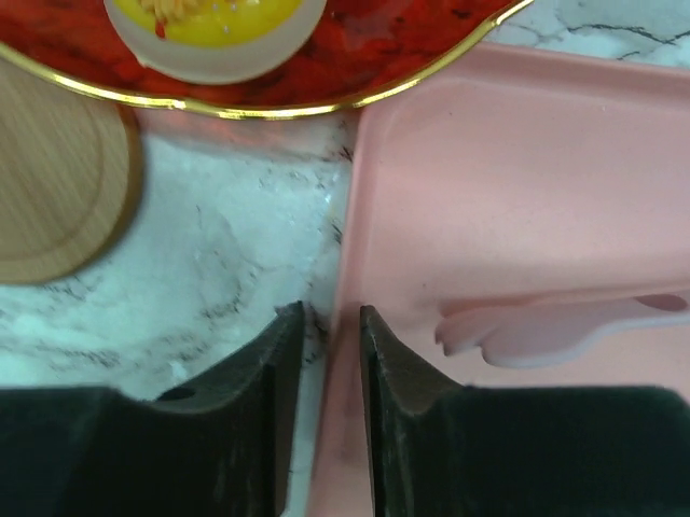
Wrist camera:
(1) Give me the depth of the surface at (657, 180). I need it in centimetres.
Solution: I'd estimate 14.8 centimetres.
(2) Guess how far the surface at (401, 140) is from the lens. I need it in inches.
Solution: About 5.9 inches from the camera.
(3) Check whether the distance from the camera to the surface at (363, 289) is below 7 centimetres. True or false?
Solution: false
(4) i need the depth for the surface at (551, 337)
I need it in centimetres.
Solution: 12.0 centimetres or so.
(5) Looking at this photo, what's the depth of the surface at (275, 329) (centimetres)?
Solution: I'd estimate 11.8 centimetres.
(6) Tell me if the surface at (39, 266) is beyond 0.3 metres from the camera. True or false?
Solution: false
